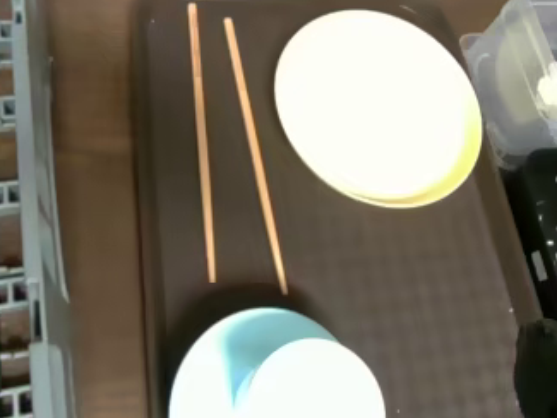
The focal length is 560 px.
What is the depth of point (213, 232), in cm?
41.2
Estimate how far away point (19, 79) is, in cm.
32.5
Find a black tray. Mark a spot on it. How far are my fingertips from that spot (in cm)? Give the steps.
Where the fingertips would meet: pixel (246, 350), depth ≈ 9.5 cm
Black tray: pixel (410, 281), depth ≈ 42.9 cm
Forward = object depth - fingertip depth = 42.9 - 9.5 = 33.4 cm
Right of the fingertips ≈ 12.3 cm
Down from the fingertips ≈ 6.6 cm
Distance = sqrt(forward^2 + right^2 + down^2) = sqrt(33.4^2 + 12.3^2 + 6.6^2) = 36.2 cm
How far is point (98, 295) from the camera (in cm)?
38.1
